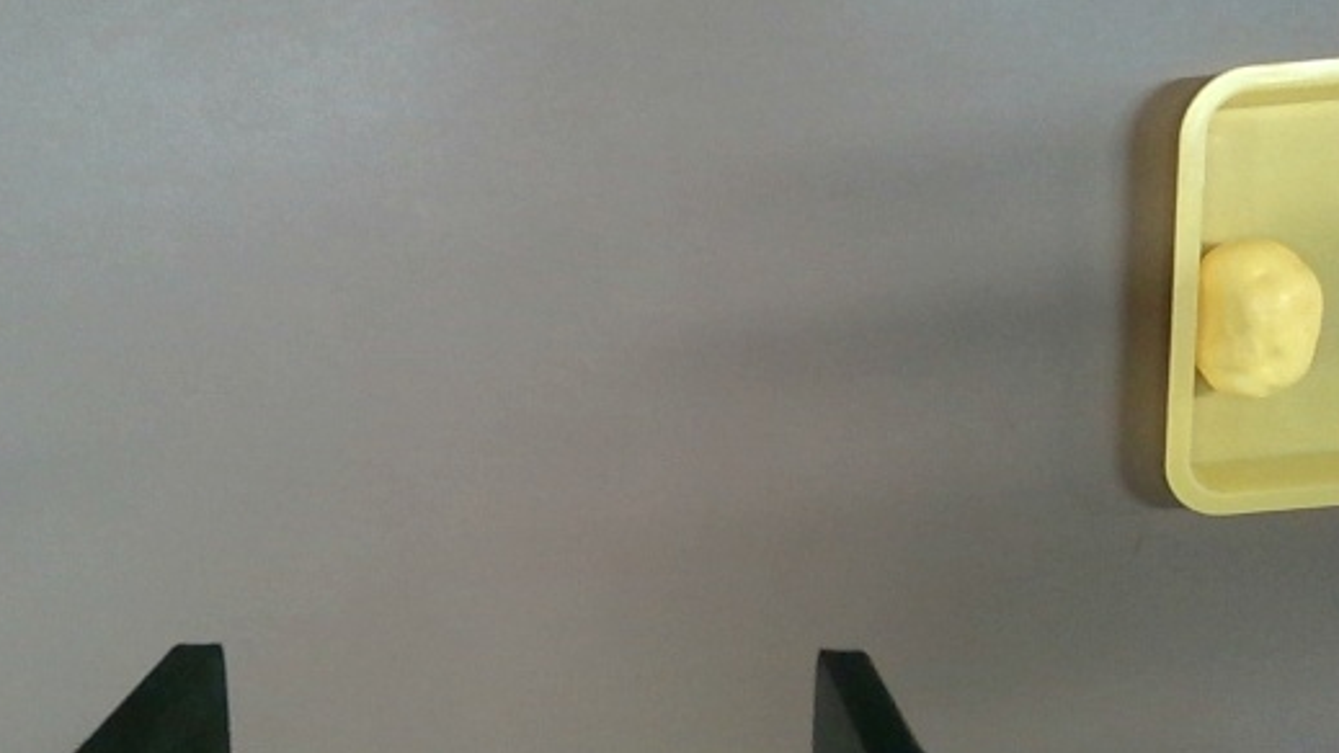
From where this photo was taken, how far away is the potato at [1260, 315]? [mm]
around 552 millimetres

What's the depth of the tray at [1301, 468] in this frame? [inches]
around 23.5 inches

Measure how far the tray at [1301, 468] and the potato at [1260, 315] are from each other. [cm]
around 11.6 centimetres

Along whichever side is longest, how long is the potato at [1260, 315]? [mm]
around 88 millimetres

